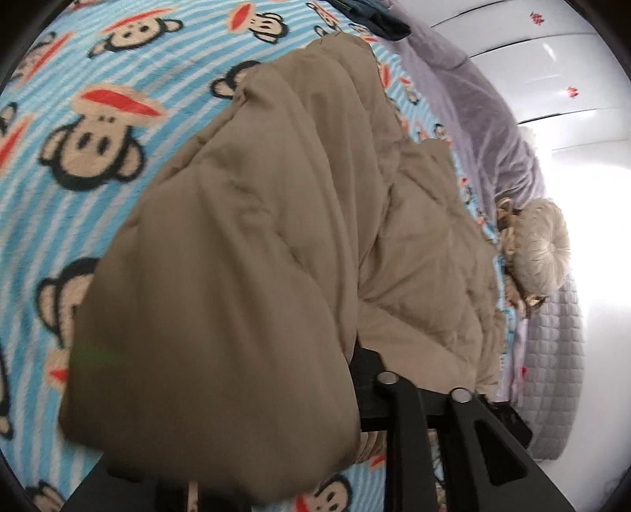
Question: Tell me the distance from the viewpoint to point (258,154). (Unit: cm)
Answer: 7.0cm or so.

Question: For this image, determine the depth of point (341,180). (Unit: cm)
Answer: The camera is 10.4cm from point (341,180).

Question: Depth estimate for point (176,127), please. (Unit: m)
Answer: 0.111m or so.

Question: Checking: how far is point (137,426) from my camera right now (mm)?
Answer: Depth: 43mm.

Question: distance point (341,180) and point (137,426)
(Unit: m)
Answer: Estimated: 0.121m.

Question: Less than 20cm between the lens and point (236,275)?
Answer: yes

